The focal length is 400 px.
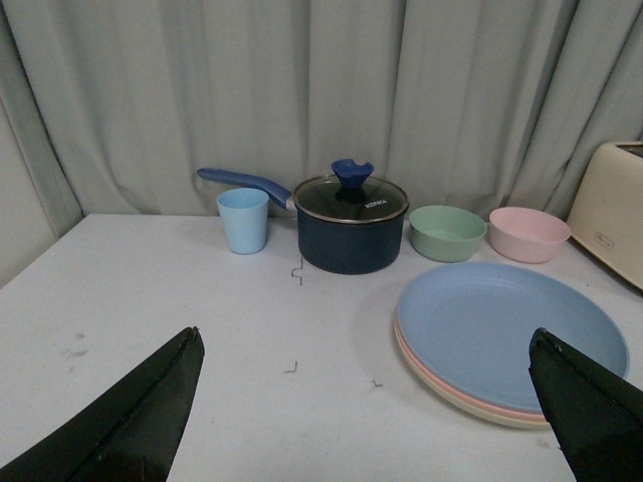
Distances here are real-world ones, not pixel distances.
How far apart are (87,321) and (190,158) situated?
294mm

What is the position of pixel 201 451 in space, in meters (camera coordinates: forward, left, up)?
(0.344, 0.103, -0.177)

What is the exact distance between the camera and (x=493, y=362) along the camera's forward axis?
1.396ft

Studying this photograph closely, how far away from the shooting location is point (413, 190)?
0.680m

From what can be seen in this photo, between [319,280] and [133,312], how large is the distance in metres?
0.245

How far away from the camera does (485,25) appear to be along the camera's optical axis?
538 millimetres

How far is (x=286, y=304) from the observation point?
516 mm

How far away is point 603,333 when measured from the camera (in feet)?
1.399

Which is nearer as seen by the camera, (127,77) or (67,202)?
(127,77)

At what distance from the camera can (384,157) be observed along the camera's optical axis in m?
0.644

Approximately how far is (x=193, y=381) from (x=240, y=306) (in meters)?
0.425

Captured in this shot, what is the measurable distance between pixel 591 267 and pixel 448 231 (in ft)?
0.711

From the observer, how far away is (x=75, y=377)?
41.2 centimetres

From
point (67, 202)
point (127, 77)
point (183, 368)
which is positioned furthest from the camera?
point (67, 202)

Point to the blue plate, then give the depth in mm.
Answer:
[506,326], 470 mm

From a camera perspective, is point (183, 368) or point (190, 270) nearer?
point (183, 368)

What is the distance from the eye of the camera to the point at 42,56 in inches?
21.53

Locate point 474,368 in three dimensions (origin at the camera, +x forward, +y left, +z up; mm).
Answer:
(417, -160, -127)
